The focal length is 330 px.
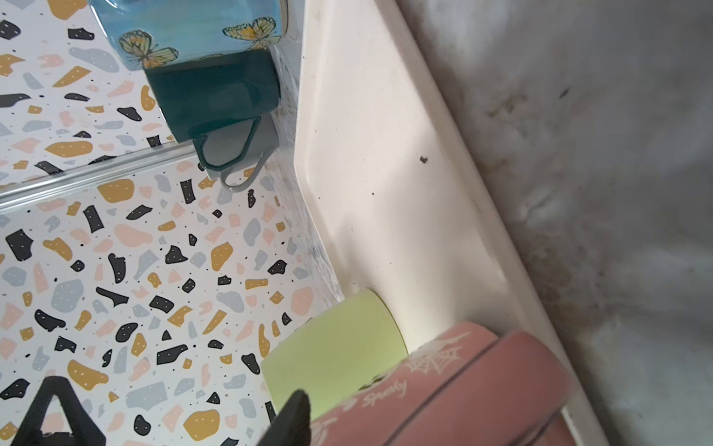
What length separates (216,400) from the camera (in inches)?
28.35

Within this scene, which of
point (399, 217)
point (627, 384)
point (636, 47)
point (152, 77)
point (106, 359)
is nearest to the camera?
point (636, 47)

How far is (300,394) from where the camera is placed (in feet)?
0.303

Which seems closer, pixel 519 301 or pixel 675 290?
pixel 675 290

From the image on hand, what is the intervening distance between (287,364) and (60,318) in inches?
27.66

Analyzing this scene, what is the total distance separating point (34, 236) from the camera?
0.719 metres

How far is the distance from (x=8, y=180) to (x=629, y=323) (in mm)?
954

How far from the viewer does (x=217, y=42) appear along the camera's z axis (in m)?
0.241

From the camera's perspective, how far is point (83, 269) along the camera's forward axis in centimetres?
72.6

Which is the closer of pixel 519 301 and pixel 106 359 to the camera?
pixel 519 301

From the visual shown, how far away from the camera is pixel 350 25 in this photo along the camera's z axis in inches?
6.33

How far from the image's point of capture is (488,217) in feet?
0.334

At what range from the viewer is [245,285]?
2.547 feet

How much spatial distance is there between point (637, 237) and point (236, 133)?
0.367 m

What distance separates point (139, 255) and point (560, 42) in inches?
33.66

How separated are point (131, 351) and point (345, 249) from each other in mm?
627

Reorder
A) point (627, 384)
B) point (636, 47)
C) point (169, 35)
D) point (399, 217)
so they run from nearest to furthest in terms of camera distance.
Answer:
point (636, 47) < point (627, 384) < point (399, 217) < point (169, 35)

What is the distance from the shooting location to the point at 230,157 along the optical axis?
0.365m

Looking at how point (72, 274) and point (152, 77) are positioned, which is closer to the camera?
point (152, 77)

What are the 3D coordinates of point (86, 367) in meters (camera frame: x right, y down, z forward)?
(-0.527, 0.266, 0.695)

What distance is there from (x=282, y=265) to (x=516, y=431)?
75.5 centimetres

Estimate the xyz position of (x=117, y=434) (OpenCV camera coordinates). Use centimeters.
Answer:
(-46.0, 38.3, 68.1)

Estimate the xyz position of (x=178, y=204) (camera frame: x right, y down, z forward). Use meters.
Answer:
(-0.404, -0.041, 0.786)
